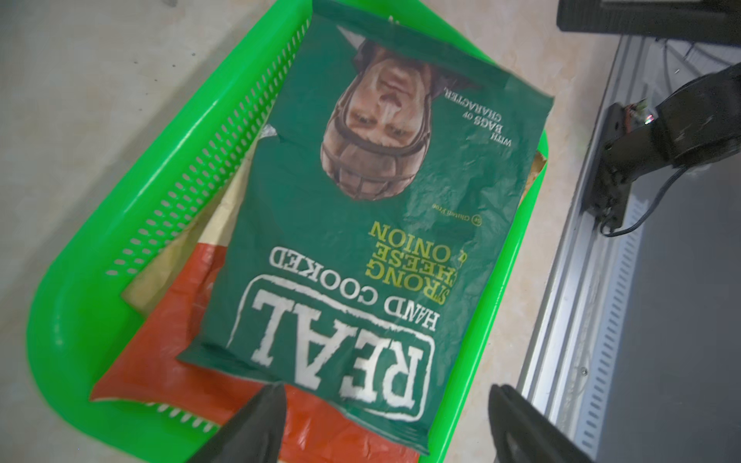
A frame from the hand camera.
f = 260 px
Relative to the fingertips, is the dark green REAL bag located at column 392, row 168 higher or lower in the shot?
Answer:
higher
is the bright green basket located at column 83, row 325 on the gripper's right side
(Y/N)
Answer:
N
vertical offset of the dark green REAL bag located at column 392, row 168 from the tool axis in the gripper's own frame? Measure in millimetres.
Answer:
51 millimetres up
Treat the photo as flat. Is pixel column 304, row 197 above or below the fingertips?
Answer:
above
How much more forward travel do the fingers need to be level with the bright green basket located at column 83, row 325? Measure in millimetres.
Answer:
approximately 50 millimetres
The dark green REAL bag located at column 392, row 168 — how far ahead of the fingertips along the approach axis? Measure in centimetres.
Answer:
approximately 11.9 centimetres
